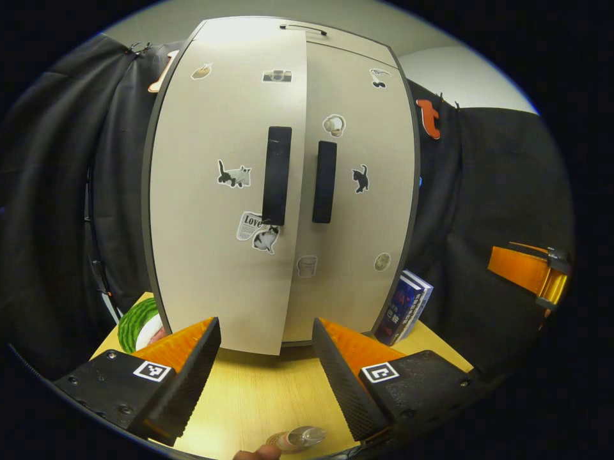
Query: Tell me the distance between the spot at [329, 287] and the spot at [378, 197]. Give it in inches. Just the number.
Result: 7.2
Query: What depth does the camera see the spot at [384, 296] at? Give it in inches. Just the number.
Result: 14.9
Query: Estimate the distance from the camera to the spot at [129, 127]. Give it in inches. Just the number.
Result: 16.0
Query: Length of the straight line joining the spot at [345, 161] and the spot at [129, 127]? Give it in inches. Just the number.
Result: 27.9
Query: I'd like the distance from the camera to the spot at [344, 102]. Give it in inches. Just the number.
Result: 9.9
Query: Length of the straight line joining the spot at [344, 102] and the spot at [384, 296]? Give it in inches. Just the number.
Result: 15.7
